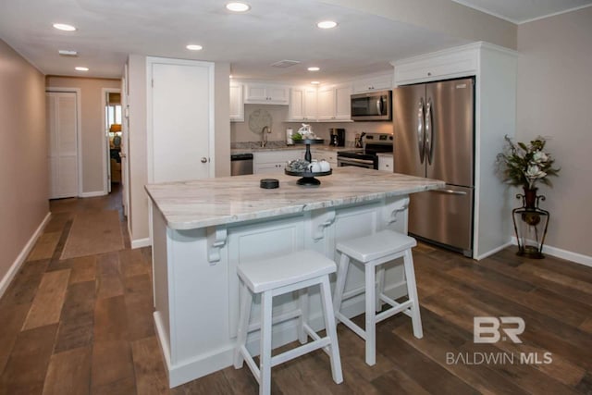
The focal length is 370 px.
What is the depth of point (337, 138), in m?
6.60
